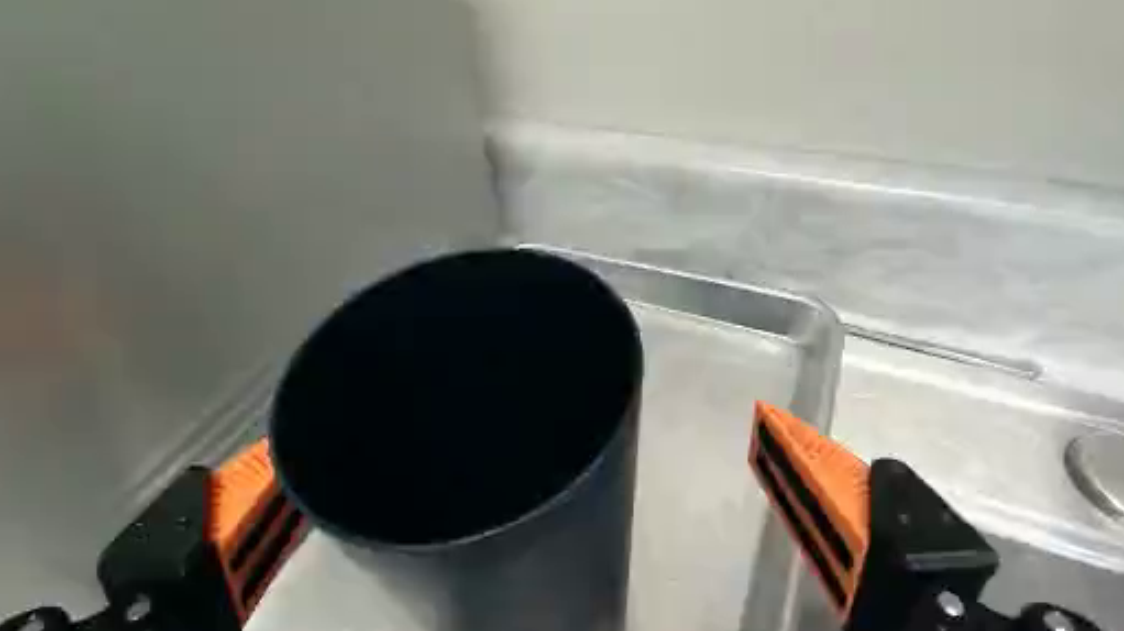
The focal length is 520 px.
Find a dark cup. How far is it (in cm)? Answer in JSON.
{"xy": [454, 421], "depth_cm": 18.4}
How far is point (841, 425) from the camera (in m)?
0.278
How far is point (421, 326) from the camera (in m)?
0.162
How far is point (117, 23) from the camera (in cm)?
15.9
